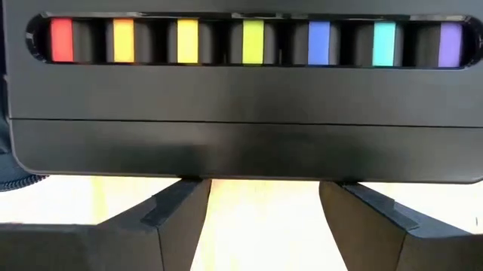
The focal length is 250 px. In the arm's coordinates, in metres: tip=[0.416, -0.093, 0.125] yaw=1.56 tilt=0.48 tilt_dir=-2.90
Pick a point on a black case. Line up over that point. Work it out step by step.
Black case: at (297, 123)
Where the gripper would land: (266, 180)
Gap right in the image ≈ 0.012 m
Gap up in the image ≈ 0.022 m
Image right, in the arm's axes = (cos(yaw), sin(yaw)) = (cos(1.56), sin(1.56)) = (0.011, 1.000)
Image up, in the arm's axes = (-sin(yaw), cos(yaw)) = (-1.000, 0.011)
Move = gap right × image right + gap up × image up = 0.012 × (0.011, 1.000) + 0.022 × (-1.000, 0.011) = (-0.022, 0.012) m
Target = tip + move = (0.416, -0.093) + (-0.022, 0.012) = (0.394, -0.081) m
Length of the move = √((-0.022)² + 0.012²) = 0.025 m
Lined up to begin with (within 0.02 m)? 0.025 ≥ 0.02, so no
